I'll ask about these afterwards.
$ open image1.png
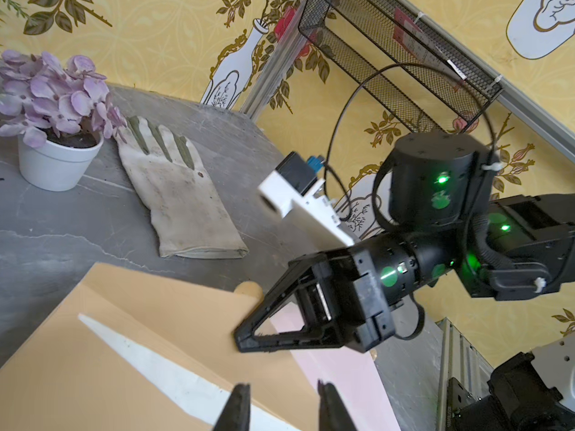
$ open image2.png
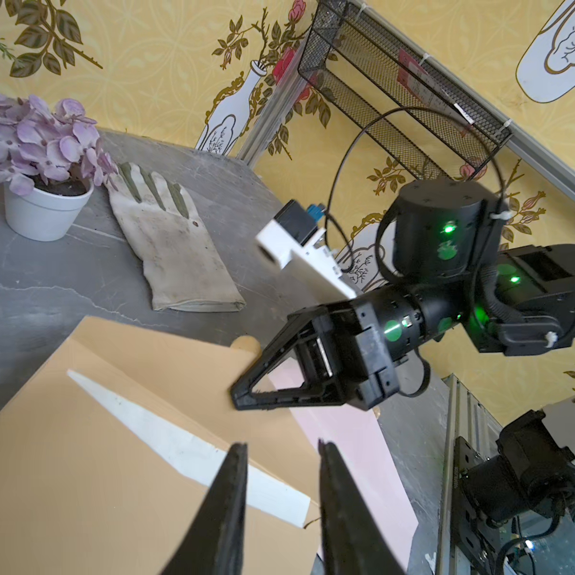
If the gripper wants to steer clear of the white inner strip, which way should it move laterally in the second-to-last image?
Right.
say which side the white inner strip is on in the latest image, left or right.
Left.
